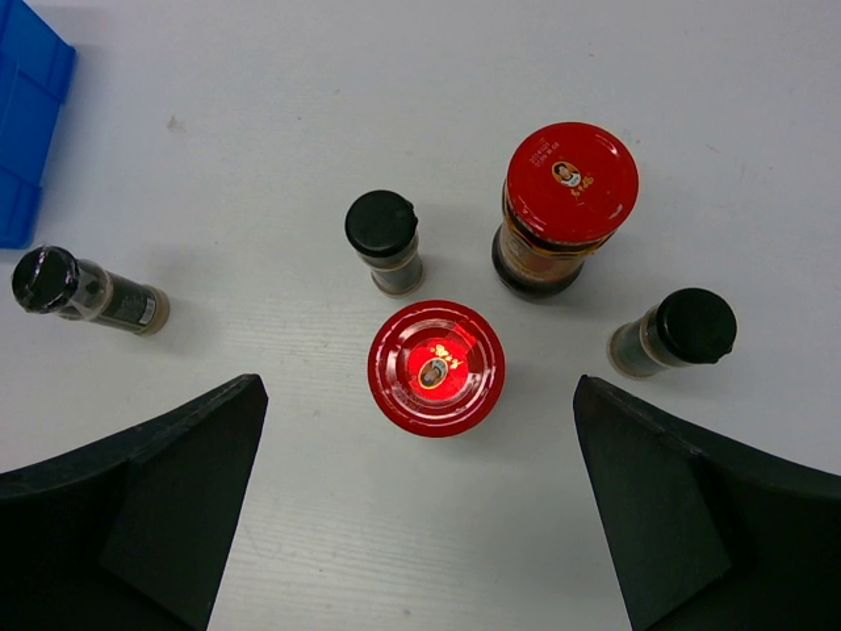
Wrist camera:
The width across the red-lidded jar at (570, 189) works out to 61 mm.
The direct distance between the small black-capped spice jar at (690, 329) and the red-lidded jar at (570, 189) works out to 97 mm.
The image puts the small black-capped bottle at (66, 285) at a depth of 298 mm.
